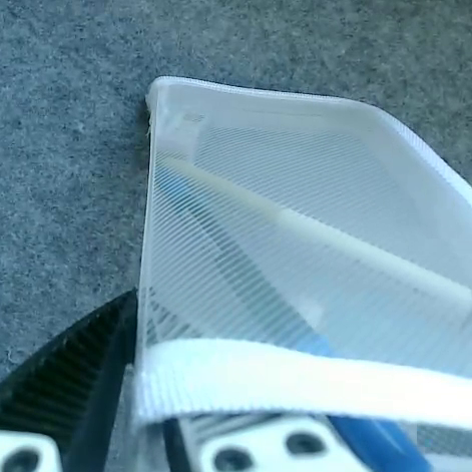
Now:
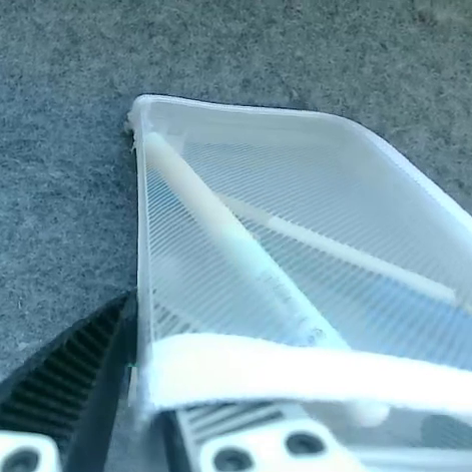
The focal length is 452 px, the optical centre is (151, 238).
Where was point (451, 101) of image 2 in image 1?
out of view
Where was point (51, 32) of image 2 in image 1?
[272, 40]
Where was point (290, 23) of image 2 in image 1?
out of view
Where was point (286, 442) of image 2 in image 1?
on the gripper
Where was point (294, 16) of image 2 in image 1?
out of view
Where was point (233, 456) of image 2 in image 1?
on the gripper
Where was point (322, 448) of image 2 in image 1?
on the gripper
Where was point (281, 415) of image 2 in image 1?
on the gripper
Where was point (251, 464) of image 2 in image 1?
on the gripper
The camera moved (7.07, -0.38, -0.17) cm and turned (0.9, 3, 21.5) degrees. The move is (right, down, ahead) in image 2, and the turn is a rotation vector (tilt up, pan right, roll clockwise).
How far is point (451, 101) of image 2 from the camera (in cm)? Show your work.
In image 1: out of view, so can't triangulate
Estimated depth ≈ 27.8 cm
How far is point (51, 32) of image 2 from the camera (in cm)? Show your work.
In image 1: (272, 40)
Lens distortion: small
With the camera's turn undone = (272, 40) rotated by (-0.9, -3, -21.5) degrees = (169, 24)
Disparity in x = 169 − 51 = 118 px
Pixels from centre = 169 − 151 = 18 px
Depth = (focal length × move right − pixels from centre × move ahead) / disparity = (452 × 7.07 − 18 × (-0.17)) / 118 = (3195.64 − (-3.06)) / 118 = 3198.7 / 118 = 27.1 cm
